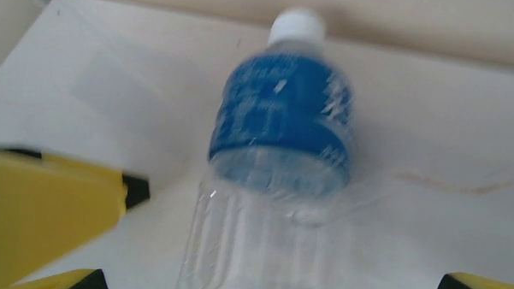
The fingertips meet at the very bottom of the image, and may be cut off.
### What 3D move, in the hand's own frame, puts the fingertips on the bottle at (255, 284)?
0.007 metres left, 0.058 metres down, 0.057 metres forward

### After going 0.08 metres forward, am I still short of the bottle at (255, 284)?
No

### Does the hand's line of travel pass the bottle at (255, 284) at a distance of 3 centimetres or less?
No

